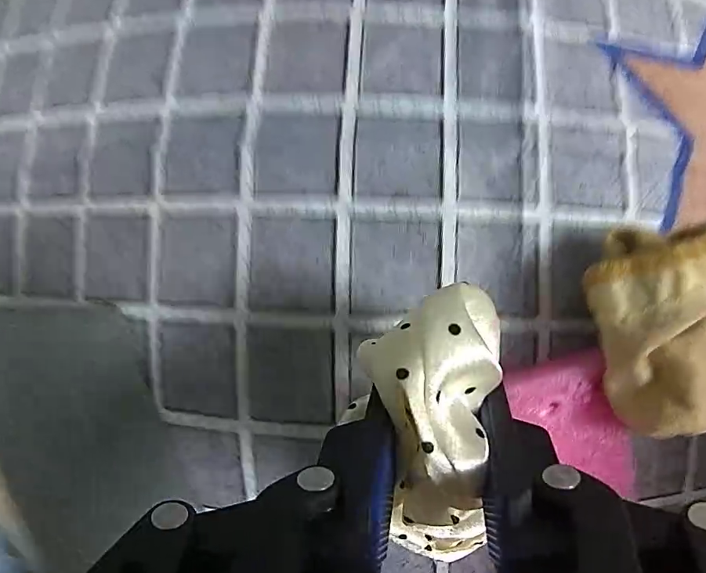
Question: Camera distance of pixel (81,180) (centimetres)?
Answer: 17.9

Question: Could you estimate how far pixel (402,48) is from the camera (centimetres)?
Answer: 17.0

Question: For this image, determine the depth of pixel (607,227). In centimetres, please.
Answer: 16.6

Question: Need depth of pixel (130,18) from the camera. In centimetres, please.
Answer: 17.6

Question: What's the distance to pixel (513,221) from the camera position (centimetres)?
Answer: 16.8

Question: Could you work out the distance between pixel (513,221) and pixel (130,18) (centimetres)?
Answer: 18.9

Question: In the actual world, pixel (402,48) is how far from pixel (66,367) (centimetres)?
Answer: 19.0

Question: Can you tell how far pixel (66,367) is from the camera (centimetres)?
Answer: 17.9

